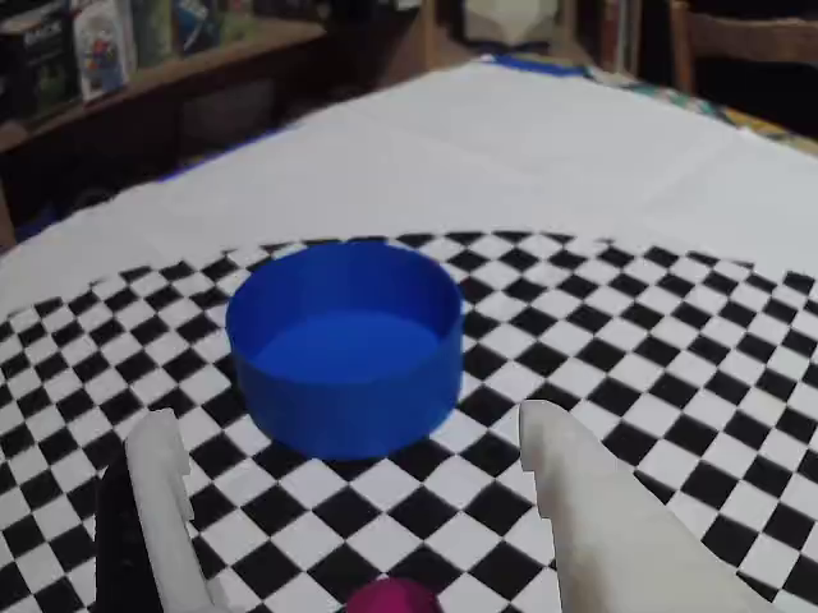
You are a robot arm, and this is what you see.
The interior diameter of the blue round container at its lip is 97 mm.
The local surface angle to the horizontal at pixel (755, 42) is 86 deg.
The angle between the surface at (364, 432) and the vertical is 0 deg.
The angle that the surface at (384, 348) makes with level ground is 1 deg.
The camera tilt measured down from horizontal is 36 deg.
